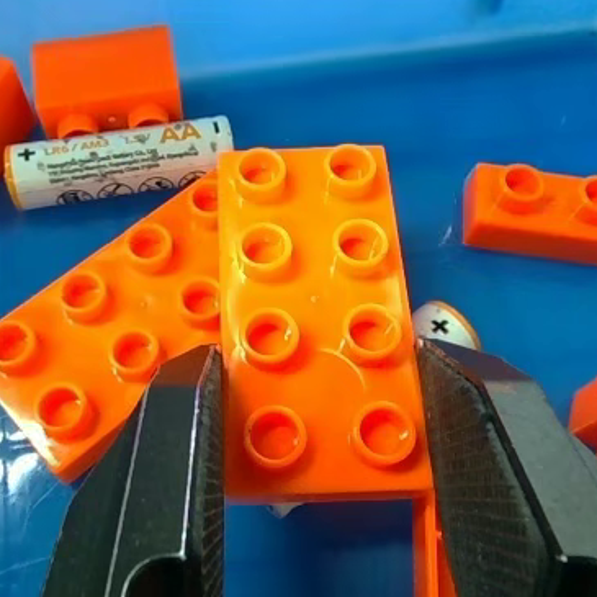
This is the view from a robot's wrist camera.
To pick up the battery at <166, 157>, how wide is it across, in inches? Leave out the unit.
0.5

checking depth order, the rounded orange brick at <273, 429> or the battery at <166, 157> nearer the camera?
rounded orange brick

What does the orange plate at <324, 424> measure across, in inches? Leave out the unit.
1.1

